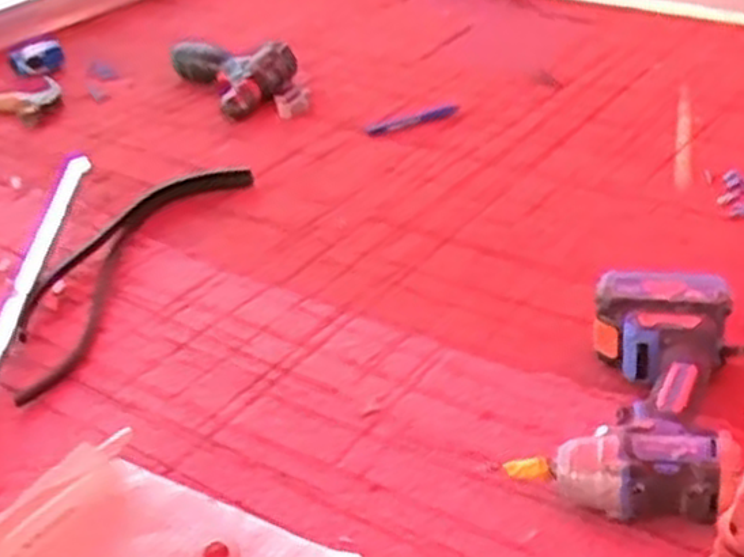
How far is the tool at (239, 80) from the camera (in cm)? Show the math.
Edges: (173, 68), (298, 68)
Actual size across the line of sight ≈ 18.8 cm
Size in the image = 298 − 173 = 125 px
Focal length ≈ 990 px
Distance from the camera = focal length × actual size ÷ size in the image = 990 × 18.8 ÷ 125 = 148.9 cm
